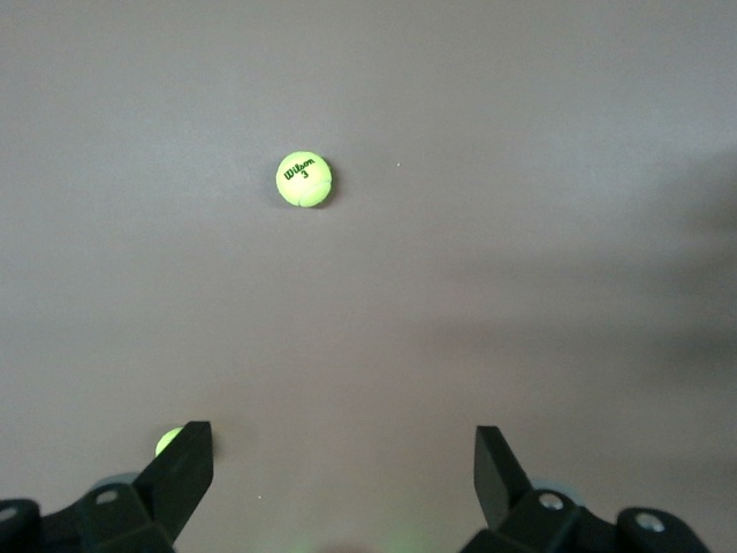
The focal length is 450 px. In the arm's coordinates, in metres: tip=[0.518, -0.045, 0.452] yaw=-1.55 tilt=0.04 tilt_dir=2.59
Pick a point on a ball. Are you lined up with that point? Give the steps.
Ball: pixel (303, 173)
Where the gripper would land: (372, 285)
Offset right in the image: about -0.080 m
Offset up in the image: about 0.146 m
Image right, in the arm's axes = (cos(yaw), sin(yaw)) = (cos(-1.55), sin(-1.55)) = (0.021, -1.000)
Image up, in the arm's axes = (-sin(yaw), cos(yaw)) = (1.000, 0.021)
Move = offset right * image right + offset up * image up = -0.080 * (0.021, -1.000) + 0.146 * (1.000, 0.021) = (0.144, 0.083) m
Goal = tip + move = (0.518, -0.045) + (0.144, 0.083) = (0.662, 0.038) m
Distance to move = sqrt(0.144^2 + 0.083^2) = 0.166 m
Lined up (within 0.02 m)? 0.166 >= 0.02, so no
